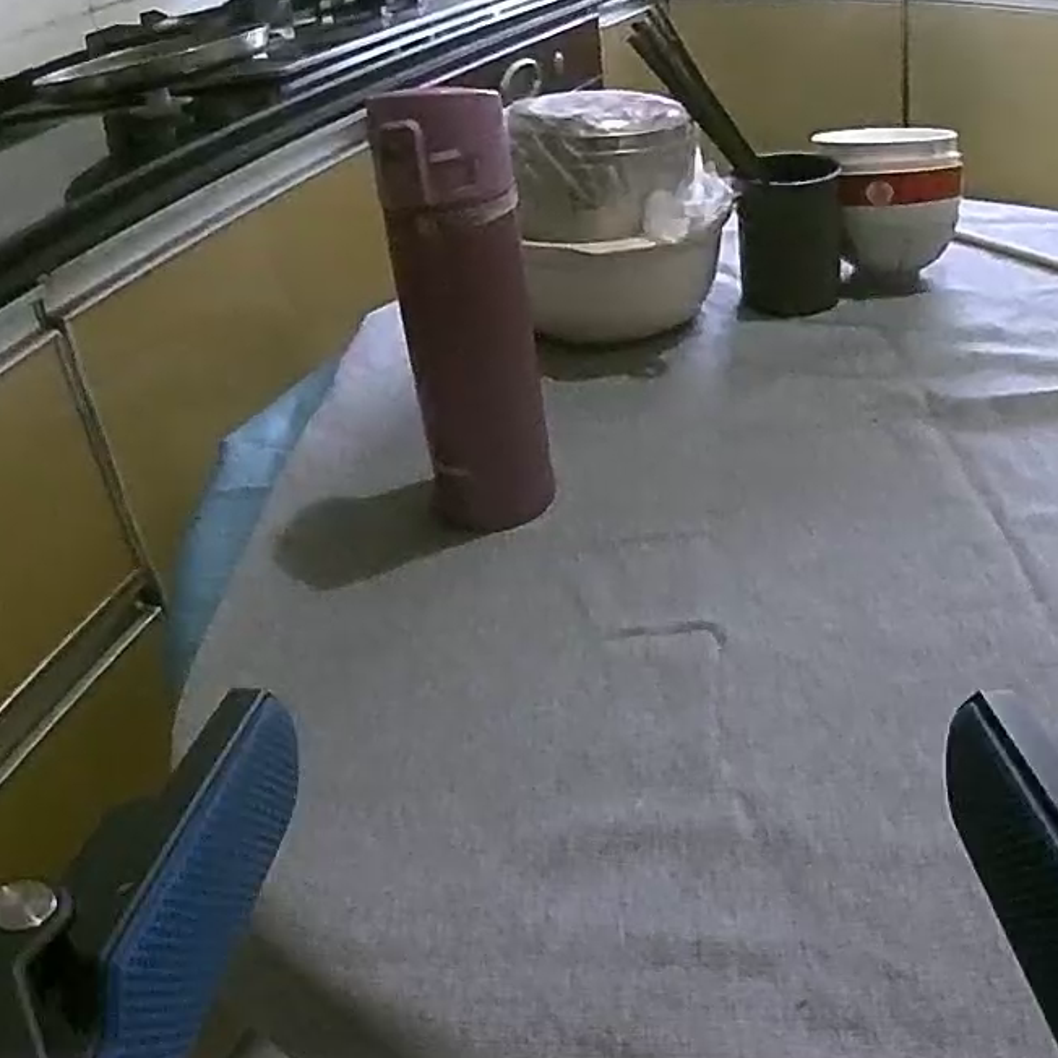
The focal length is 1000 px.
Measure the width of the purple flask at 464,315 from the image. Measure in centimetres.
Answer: 6 centimeters
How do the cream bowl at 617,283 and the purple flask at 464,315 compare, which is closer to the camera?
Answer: the purple flask
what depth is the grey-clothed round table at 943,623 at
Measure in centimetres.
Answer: 42 centimeters
